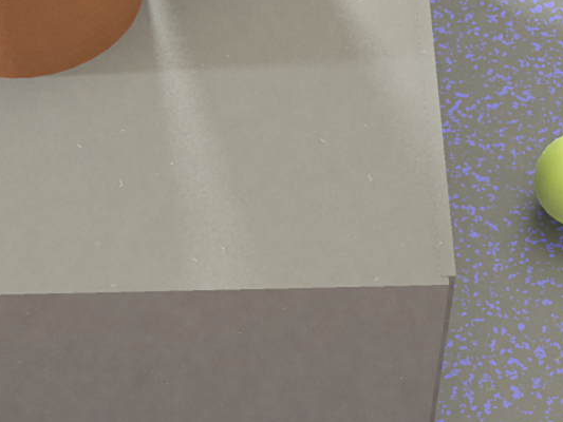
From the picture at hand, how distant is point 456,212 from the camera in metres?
0.83

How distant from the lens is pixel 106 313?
494mm

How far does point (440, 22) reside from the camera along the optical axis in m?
0.92

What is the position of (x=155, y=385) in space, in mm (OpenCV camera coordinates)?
(-52, 73, 542)

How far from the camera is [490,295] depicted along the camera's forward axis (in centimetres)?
79.0

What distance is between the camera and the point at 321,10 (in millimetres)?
562

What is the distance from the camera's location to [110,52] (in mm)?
551

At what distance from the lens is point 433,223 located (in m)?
0.49

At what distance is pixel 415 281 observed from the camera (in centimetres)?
48.0

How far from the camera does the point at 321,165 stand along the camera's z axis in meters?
0.51
